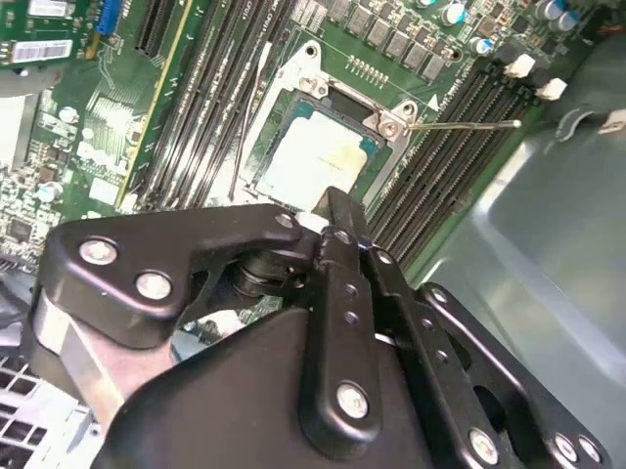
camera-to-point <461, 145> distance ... 20.6 cm
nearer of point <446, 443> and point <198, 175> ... point <446, 443>
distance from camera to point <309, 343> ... 7.5 cm
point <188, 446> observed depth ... 5.0 cm
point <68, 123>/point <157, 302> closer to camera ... point <157, 302>
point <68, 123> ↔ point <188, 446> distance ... 19.9 cm
